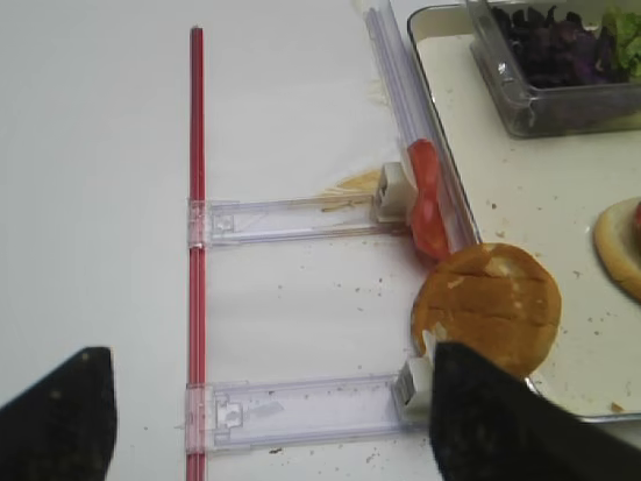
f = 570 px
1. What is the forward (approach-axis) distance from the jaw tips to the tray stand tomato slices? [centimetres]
23.8 centimeters
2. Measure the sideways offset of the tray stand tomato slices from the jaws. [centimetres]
right by 9.9 centimeters
